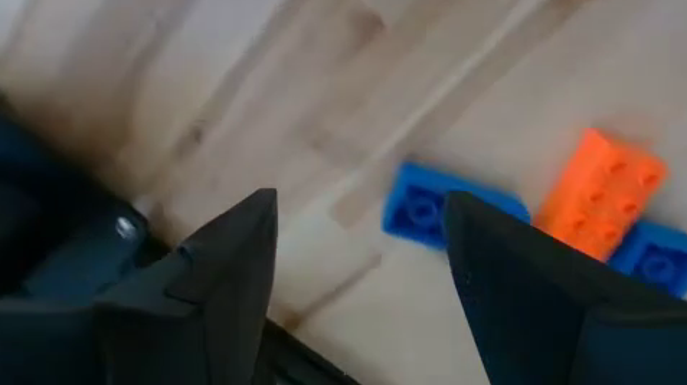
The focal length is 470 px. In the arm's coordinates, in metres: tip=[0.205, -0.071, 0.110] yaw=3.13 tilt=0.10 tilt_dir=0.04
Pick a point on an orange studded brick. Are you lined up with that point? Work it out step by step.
Orange studded brick: at (600, 193)
Spot straight below the gripper: (374, 80)
Error right in the picture: about 0.105 m
Error up in the picture: about -0.044 m
Picture right, in the arm's axes = (cos(yaw), sin(yaw)) = (cos(3.13), sin(3.13)) = (-1.000, 0.012)
Picture up, in the arm's axes = (-sin(yaw), cos(yaw)) = (-0.012, -1.000)
Move = error right * picture right + error up * picture up = 0.105 * (-1.000, 0.012) + (-0.044) * (-0.012, -1.000) = (-0.104, 0.045) m
Target = tip + move = (0.205, -0.071) + (-0.104, 0.045) = (0.101, -0.026) m
Distance to move = sqrt((-0.104)^2 + 0.045^2) = 0.113 m
Lined up (within 0.02 m)? 0.113 >= 0.02, so no
